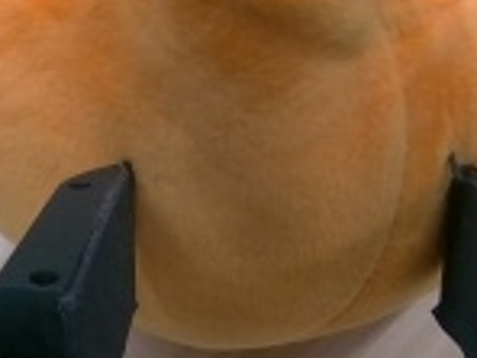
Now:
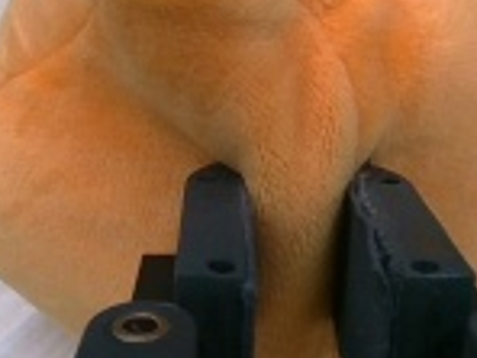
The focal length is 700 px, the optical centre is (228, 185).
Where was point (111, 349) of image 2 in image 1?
on the gripper
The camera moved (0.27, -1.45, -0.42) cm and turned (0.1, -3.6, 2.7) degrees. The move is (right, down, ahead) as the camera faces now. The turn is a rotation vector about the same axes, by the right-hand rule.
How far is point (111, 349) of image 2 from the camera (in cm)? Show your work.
Match in image 1: it moves with the camera, so can't triangulate
Depth by eye ≈ 6.7 cm
